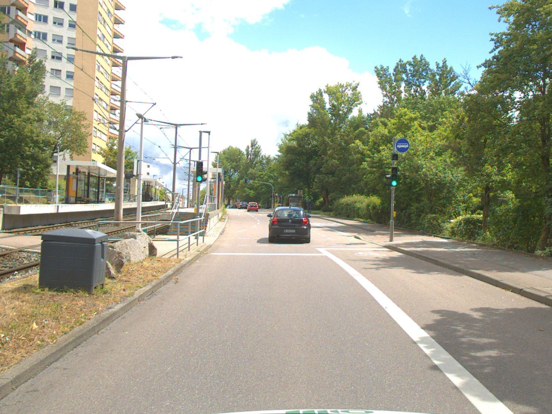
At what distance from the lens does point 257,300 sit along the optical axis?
8904 millimetres

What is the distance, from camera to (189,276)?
1187 cm

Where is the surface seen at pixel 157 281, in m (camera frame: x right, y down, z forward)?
(-2.16, 1.29, 10.26)

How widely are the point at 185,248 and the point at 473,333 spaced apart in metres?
12.1

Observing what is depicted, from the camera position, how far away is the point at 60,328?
20.5 ft

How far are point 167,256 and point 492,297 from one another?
859 centimetres

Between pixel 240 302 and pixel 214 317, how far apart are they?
121 centimetres

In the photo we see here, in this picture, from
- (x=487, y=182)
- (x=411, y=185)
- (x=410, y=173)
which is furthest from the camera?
(x=411, y=185)

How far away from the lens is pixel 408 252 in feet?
59.0

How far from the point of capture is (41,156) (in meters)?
53.9

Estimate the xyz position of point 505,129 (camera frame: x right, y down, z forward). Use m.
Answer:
(6.88, -2.21, 16.38)

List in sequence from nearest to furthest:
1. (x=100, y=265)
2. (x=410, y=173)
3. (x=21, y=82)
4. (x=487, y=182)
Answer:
(x=100, y=265) → (x=487, y=182) → (x=410, y=173) → (x=21, y=82)

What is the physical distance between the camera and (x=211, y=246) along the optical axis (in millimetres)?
19784

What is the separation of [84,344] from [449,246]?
16072mm

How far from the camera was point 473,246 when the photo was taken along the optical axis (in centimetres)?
1959

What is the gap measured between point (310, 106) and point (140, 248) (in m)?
68.7

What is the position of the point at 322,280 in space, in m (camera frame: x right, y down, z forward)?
(0.95, 1.43, 11.33)

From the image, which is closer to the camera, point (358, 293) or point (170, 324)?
point (170, 324)

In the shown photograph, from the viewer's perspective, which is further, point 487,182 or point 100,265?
point 487,182

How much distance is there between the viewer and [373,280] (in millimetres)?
11416

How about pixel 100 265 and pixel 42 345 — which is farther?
pixel 100 265

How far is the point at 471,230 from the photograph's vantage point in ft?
74.1

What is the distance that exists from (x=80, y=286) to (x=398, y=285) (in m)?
5.85
